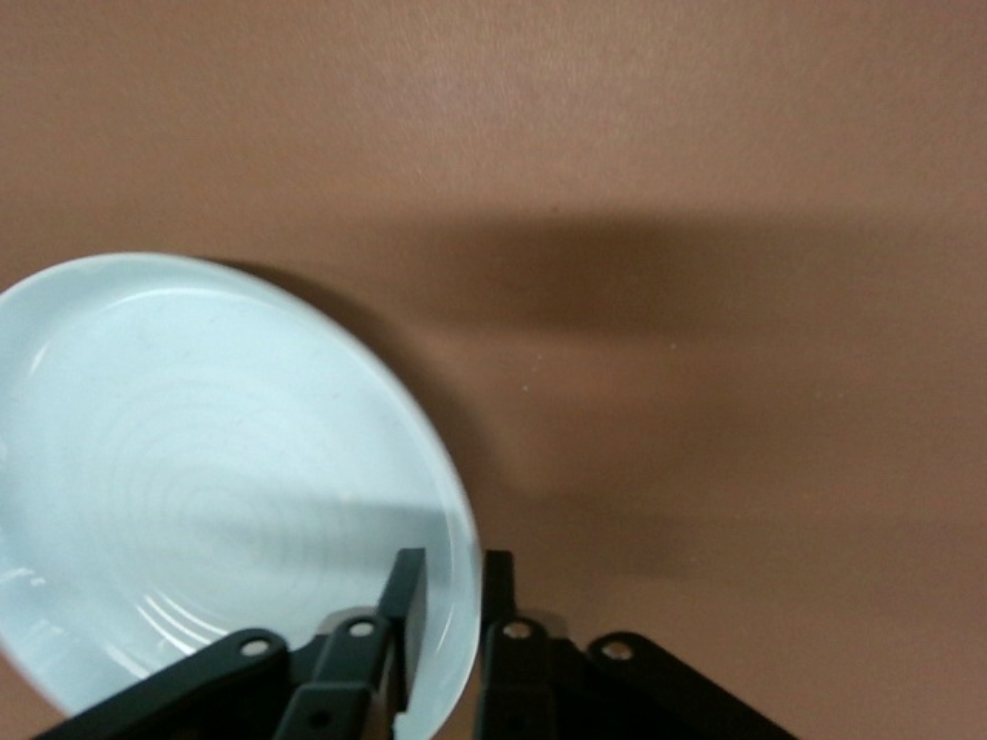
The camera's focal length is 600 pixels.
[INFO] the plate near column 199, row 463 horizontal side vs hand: left
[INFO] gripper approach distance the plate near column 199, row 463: 0.7 inches
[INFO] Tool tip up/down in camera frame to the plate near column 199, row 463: up
